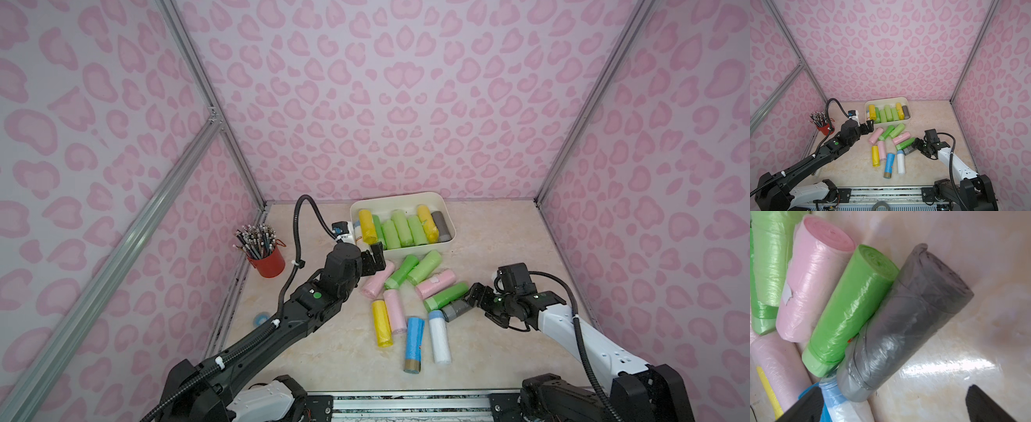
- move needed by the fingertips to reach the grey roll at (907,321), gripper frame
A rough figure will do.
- 0.01 m to the right, 0.03 m up, 0.03 m forward.
